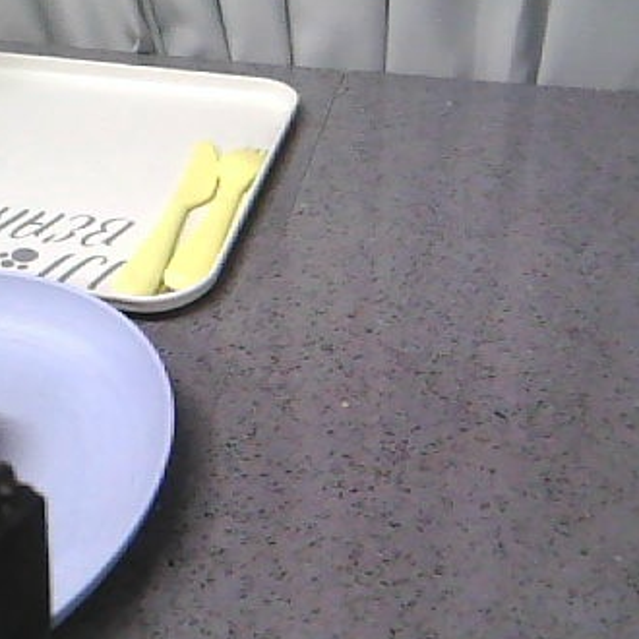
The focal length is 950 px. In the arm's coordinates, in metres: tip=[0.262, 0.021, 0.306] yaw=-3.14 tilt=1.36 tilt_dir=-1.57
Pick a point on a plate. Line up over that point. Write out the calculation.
Plate: pixel (84, 382)
Where the gripper would land: below the image
Error right in the image ≈ -0.113 m
Error up in the image ≈ 0.239 m
Image right, in the arm's axes = (cos(yaw), sin(yaw)) = (cos(-3.14), sin(-3.14)) = (-1.000, -0.002)
Image up, in the arm's axes = (-sin(yaw), cos(yaw)) = (0.002, -1.000)
Move = error right × image right + error up × image up = -0.113 × (-1.000, -0.002) + 0.239 × (0.002, -1.000) = (0.113, -0.239) m
Target = tip + move = (0.262, 0.021) + (0.113, -0.239) = (0.375, -0.218) m
Length of the move = √(0.113² + (-0.239)²) = 0.264 m
Lined up already (within 0.02 m)? 0.264 ≥ 0.02, so no
